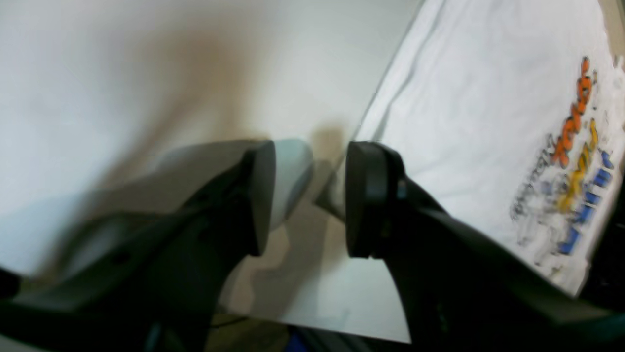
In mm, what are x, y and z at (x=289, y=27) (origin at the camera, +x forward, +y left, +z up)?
(130, 11, 71)

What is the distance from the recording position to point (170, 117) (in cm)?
11.2

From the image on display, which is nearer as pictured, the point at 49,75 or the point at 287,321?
the point at 49,75

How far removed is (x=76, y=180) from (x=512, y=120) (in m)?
0.307

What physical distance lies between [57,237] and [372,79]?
0.162m

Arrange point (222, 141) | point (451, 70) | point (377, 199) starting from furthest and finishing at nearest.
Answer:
point (451, 70)
point (222, 141)
point (377, 199)

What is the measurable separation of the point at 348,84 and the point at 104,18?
0.108 m

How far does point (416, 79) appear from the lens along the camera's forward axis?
6.84 inches

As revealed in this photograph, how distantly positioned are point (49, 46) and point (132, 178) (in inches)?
2.02

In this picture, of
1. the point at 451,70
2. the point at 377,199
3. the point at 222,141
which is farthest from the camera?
the point at 451,70

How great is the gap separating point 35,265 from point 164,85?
0.081 meters

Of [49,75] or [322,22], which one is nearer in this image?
[49,75]

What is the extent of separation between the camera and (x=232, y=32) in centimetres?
11.8

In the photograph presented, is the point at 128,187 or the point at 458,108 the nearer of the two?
the point at 128,187

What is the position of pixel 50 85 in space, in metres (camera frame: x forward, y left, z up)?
(0.093, 0.090, 0.031)

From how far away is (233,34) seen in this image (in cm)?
11.9

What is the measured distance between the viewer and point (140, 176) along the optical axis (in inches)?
4.33

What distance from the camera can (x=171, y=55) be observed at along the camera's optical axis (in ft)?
0.358

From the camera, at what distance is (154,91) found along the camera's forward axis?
0.108 metres

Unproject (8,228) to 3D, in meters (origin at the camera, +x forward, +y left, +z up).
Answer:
(0.093, 0.106, -0.018)

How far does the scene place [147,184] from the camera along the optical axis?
4.38 inches

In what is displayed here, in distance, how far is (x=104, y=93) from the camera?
101 millimetres
